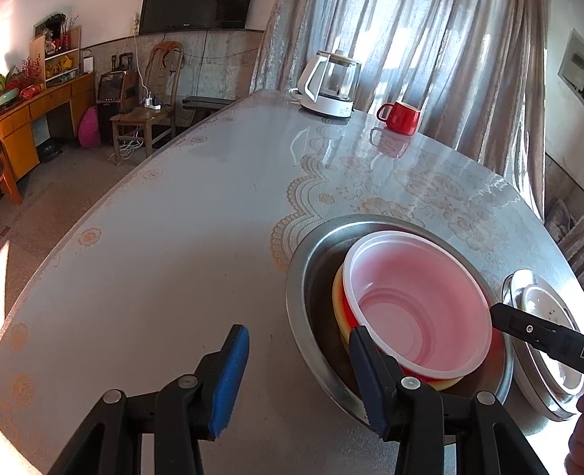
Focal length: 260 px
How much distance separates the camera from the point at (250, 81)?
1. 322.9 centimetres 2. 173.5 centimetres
2

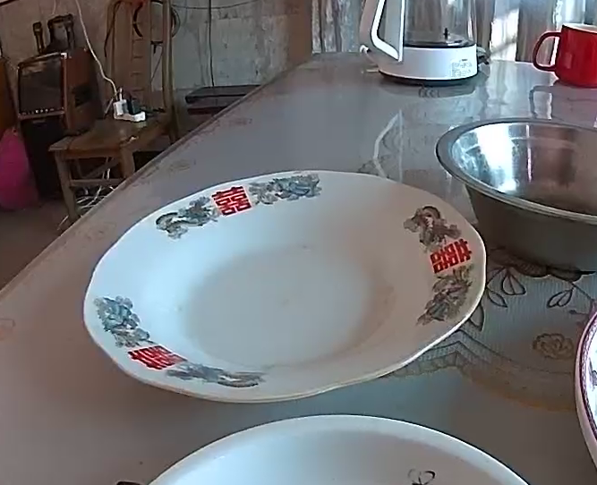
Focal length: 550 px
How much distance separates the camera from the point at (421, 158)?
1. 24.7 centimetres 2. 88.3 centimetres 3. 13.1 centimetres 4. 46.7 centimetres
4

